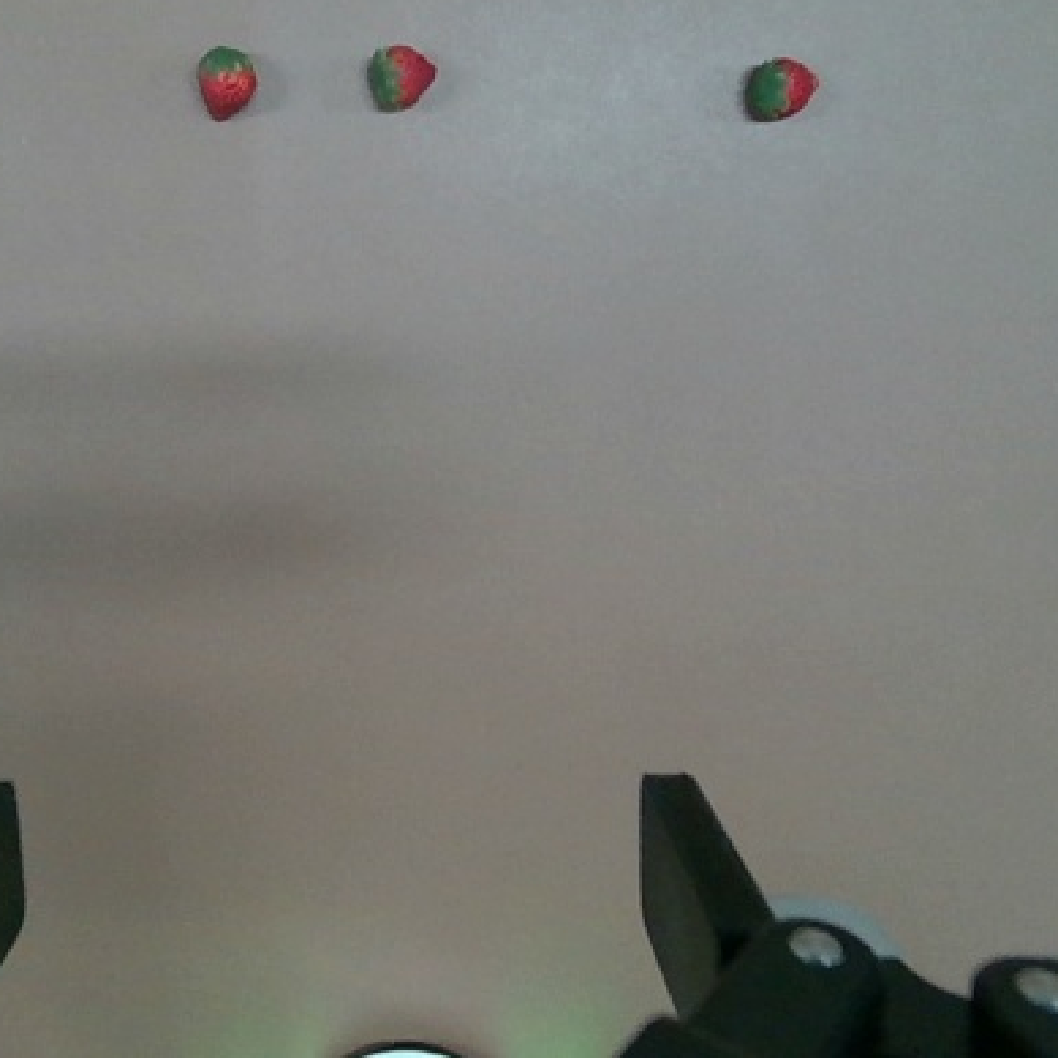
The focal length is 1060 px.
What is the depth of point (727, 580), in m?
0.628
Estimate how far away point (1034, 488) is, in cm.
61.2
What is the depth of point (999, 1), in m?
0.562
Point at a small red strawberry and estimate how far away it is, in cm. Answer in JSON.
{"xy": [227, 72], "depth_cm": 55.5}
